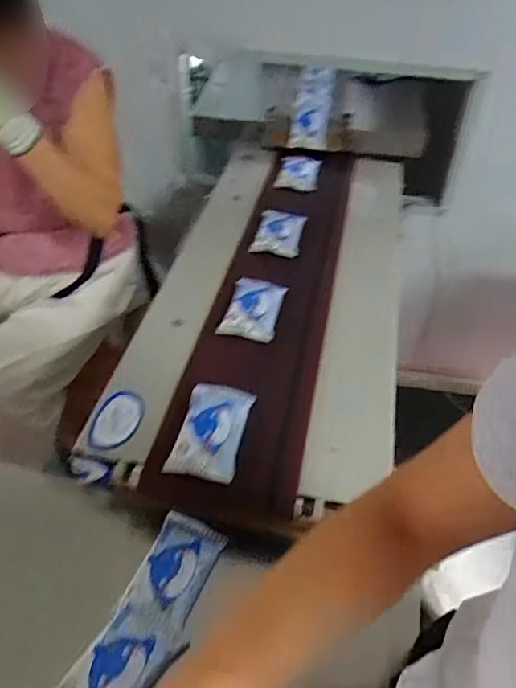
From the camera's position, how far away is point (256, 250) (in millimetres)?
1051

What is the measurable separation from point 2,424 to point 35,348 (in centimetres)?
15.7

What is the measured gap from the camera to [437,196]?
1.502 m

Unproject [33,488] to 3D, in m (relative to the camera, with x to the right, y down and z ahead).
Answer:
(-0.379, 0.243, 0.910)

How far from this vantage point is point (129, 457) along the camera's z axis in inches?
28.71

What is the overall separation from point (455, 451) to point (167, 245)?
3.346ft

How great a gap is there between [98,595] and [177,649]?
0.416 meters

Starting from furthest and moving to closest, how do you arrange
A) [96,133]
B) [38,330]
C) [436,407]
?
1. [436,407]
2. [38,330]
3. [96,133]

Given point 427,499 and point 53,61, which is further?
point 53,61

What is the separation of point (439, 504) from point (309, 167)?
1.049 m

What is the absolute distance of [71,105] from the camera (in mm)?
947

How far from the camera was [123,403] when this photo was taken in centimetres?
75.9

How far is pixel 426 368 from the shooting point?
185.4cm

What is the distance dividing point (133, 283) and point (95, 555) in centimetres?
58.0

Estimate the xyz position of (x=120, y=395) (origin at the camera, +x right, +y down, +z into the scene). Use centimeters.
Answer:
(-19.6, 7.3, 77.4)

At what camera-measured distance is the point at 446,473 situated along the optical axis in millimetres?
354

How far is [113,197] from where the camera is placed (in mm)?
979

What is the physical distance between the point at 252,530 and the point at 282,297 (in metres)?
0.379

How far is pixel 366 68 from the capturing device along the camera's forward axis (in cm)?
131.8

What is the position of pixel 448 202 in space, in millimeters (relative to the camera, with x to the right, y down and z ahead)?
(530, -392, 1498)

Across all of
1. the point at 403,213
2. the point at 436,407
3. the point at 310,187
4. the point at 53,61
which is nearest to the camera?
the point at 53,61

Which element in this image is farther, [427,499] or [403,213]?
[403,213]

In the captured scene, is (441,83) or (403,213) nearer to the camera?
(441,83)
